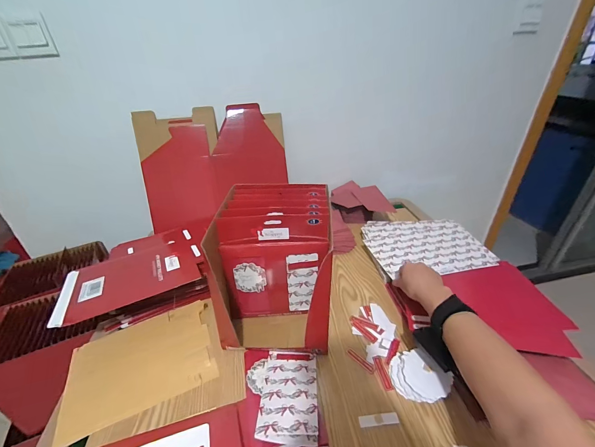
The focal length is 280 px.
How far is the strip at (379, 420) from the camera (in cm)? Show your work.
Edge pixels: (358, 422), (398, 417)
Real size ≈ 6.1 cm
Size in the image = sqrt((398 - 358)^2 + (422 - 417)^2) = 40 px
Distance = focal length * real size / size in the image = 280 * 6.1 / 40 = 42.7 cm
